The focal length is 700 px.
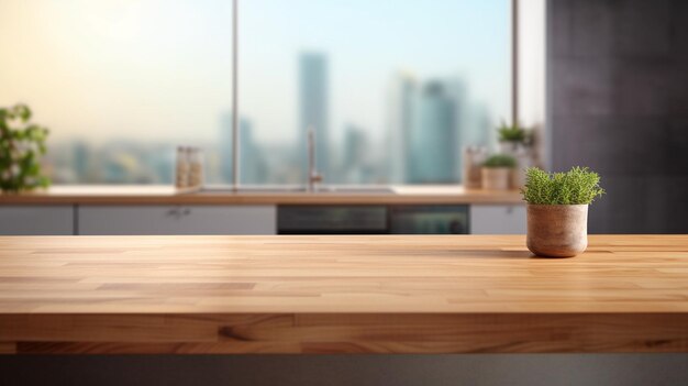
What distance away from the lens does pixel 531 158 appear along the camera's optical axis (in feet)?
12.5

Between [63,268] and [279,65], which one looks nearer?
[63,268]

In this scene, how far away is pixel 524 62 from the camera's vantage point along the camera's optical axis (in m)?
3.99

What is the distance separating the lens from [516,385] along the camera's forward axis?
134cm

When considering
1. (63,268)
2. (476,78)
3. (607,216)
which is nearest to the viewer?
(63,268)

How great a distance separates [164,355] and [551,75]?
9.25ft

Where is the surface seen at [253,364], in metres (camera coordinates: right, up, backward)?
(-0.17, -0.33, -1.33)

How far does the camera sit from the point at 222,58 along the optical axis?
4102 mm

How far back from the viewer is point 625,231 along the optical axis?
3543 mm

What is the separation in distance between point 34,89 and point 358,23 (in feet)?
6.33

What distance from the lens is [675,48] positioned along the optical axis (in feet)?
11.8

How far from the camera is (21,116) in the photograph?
368 centimetres

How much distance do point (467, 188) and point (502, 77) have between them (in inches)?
30.2

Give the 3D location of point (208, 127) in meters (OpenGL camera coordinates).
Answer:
(-0.79, 0.38, -4.10)

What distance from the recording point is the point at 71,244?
1.65 metres

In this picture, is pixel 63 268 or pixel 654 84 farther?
pixel 654 84

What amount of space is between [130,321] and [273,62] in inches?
131

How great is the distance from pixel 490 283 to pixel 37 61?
3.69 metres

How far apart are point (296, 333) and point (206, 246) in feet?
2.40

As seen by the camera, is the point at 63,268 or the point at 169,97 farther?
the point at 169,97

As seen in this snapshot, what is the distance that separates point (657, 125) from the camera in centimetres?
358

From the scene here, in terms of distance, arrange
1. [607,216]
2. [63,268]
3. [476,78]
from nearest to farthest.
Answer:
[63,268] < [607,216] < [476,78]

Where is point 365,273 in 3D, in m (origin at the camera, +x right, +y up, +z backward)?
(0.04, -0.14, -1.25)
